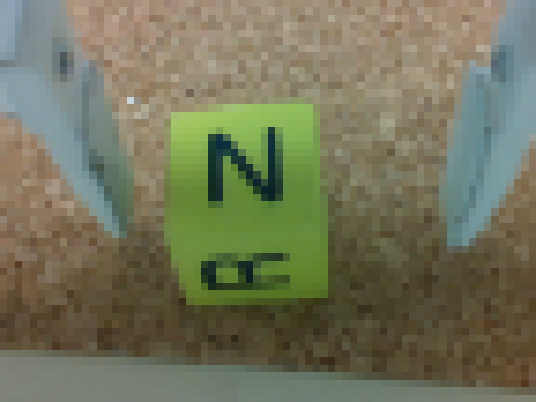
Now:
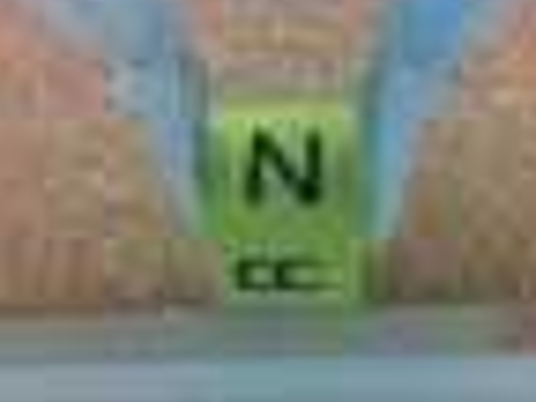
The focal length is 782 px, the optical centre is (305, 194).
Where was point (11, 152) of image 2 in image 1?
out of view
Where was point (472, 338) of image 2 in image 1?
out of view
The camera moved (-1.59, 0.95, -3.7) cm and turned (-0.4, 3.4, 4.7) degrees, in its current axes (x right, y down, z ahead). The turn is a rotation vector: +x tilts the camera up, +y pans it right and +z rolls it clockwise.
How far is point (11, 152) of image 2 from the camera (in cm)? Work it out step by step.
In image 1: out of view, so can't triangulate
Depth ≈ 26.1 cm
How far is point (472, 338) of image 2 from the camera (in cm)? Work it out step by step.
In image 1: out of view, so can't triangulate
Depth ≈ 24.6 cm
